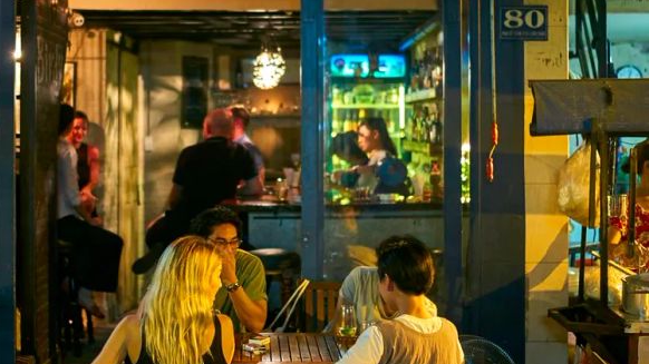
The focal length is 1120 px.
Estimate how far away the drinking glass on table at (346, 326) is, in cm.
594.5
